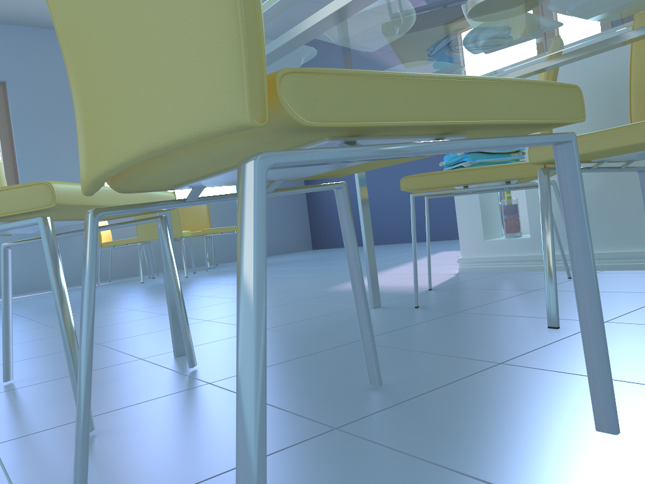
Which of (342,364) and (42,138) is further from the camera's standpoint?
(42,138)

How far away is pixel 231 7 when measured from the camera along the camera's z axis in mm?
349

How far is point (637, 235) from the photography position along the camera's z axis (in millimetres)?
1820

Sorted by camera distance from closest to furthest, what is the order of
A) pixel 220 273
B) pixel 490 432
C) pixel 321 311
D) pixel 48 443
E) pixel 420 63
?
pixel 490 432 < pixel 48 443 < pixel 420 63 < pixel 321 311 < pixel 220 273

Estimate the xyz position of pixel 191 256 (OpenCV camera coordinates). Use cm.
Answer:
(-115, 13, 493)

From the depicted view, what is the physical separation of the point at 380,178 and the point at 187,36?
5.66m

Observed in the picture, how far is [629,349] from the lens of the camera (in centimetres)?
93

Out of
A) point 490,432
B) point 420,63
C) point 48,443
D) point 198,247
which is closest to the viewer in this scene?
point 490,432

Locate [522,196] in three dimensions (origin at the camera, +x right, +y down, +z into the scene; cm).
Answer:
(91, -21, 254)

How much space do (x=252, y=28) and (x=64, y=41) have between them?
0.32 meters

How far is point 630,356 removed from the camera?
0.89 metres

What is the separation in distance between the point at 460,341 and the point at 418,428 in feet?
1.53

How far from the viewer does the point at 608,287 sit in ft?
5.11

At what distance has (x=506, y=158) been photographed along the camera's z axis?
1.62 m

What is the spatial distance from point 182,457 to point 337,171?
1.37 feet

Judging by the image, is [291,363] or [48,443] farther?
[291,363]

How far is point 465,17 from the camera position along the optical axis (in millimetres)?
925

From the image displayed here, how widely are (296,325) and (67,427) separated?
765 mm

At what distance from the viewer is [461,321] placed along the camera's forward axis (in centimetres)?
134

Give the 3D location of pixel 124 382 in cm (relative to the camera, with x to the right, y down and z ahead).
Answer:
(-40, 29, 114)

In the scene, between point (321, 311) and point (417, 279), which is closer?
point (417, 279)

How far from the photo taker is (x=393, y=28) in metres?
0.93

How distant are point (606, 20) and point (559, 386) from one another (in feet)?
2.25
